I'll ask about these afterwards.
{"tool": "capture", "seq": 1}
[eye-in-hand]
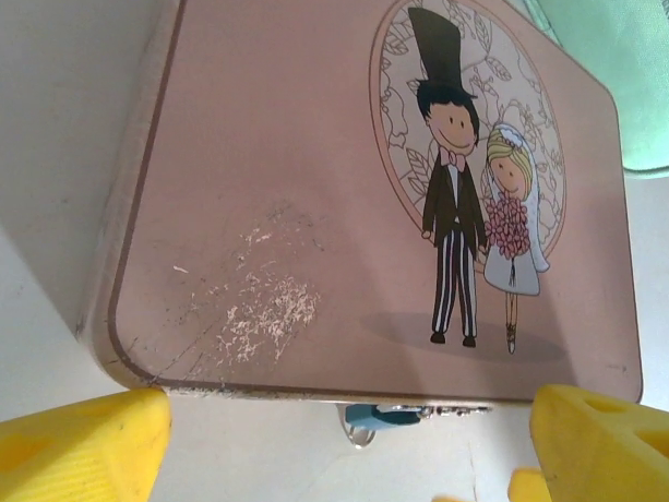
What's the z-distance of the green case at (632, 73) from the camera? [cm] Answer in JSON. {"estimate_cm": 36.0}
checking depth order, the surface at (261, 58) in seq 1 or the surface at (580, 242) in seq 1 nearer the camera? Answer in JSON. {"estimate": "surface at (261, 58) in seq 1"}
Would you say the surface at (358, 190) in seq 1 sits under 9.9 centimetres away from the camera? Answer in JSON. {"estimate": false}
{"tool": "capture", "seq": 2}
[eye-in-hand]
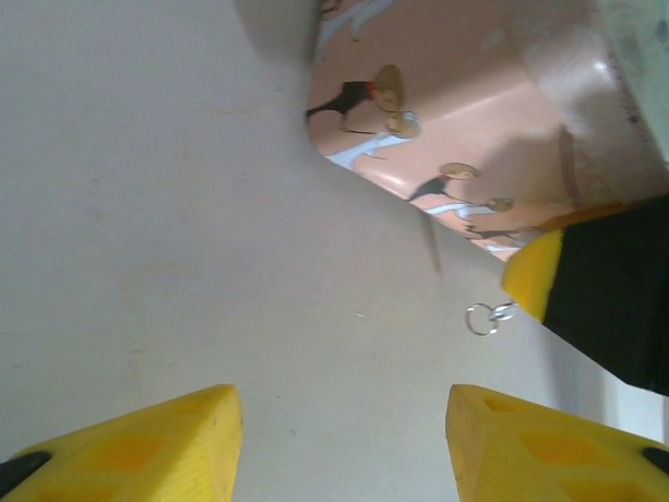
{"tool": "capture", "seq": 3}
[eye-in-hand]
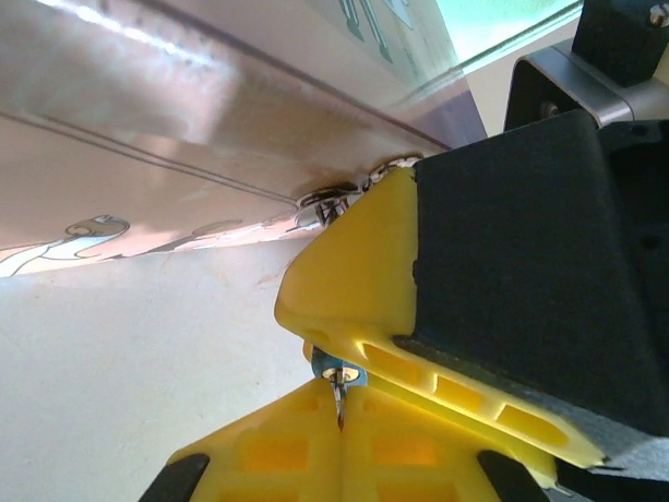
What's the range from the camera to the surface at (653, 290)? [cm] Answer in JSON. {"estimate_cm": 6.1}
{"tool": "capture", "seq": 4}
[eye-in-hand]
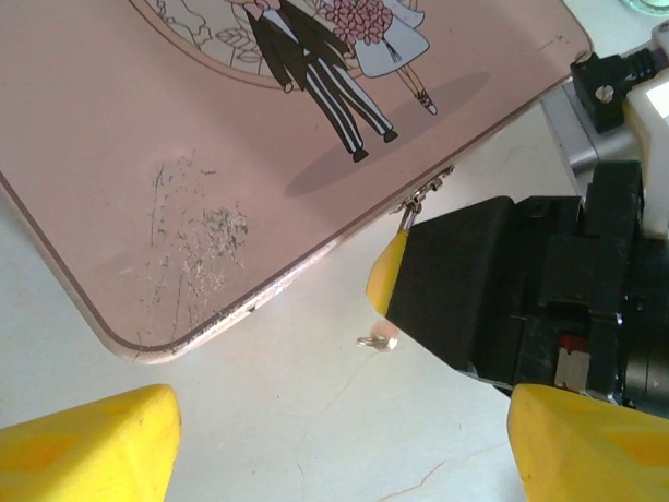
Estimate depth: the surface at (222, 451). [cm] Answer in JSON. {"estimate_cm": 18.9}
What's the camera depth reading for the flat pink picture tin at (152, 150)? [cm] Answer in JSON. {"estimate_cm": 14.1}
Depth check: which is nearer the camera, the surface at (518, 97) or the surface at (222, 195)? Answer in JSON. {"estimate": "surface at (222, 195)"}
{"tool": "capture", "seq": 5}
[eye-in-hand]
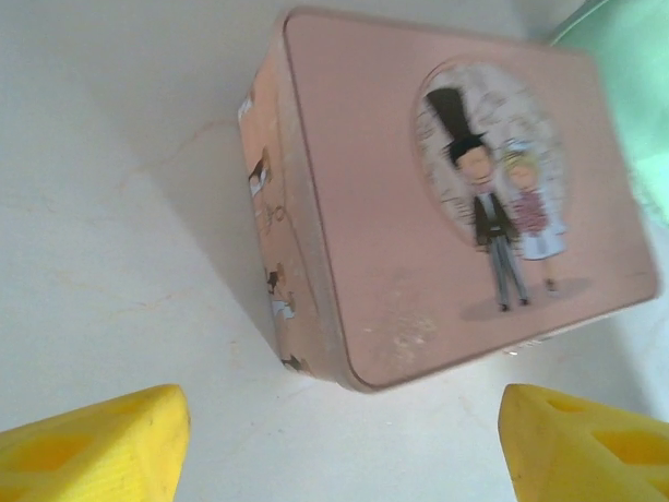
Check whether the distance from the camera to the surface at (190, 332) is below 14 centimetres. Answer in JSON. {"estimate": false}
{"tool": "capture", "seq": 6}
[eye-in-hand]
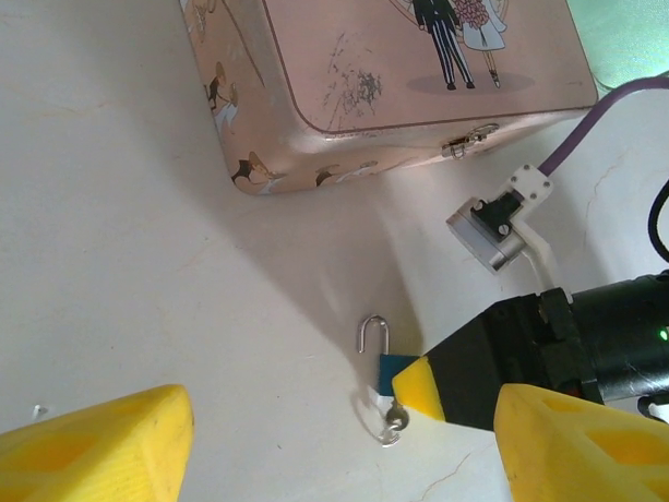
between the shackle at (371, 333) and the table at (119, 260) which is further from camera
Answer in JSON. {"estimate": "shackle"}
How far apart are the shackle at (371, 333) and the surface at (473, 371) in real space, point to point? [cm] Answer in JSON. {"estimate_cm": 7.2}
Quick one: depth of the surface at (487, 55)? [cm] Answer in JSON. {"estimate_cm": 23.5}
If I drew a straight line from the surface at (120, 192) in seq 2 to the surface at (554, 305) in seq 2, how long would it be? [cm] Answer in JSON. {"estimate_cm": 14.2}
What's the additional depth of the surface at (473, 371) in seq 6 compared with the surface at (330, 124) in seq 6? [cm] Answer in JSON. {"estimate_cm": 3.8}
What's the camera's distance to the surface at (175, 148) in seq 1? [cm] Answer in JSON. {"estimate_cm": 10.1}
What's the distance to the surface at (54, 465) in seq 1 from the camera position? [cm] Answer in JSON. {"estimate_cm": 6.2}
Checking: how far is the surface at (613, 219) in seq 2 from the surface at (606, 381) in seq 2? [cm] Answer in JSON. {"estimate_cm": 32.6}
